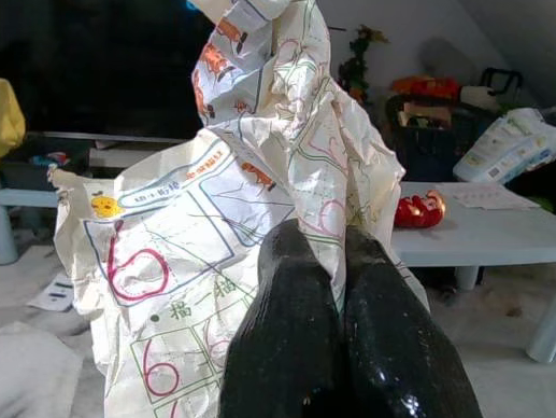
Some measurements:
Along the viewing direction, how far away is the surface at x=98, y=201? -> Roughly 15.9 cm from the viewpoint.
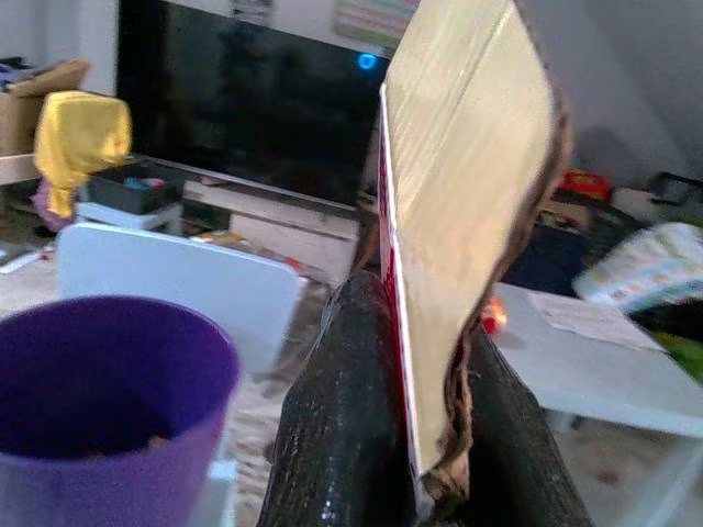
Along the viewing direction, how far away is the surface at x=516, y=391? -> Roughly 6.8 cm from the viewpoint.
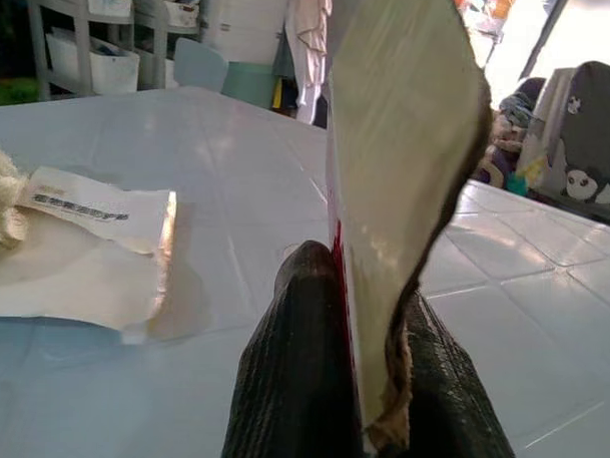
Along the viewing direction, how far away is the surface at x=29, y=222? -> Roughly 23.1 cm from the viewpoint.
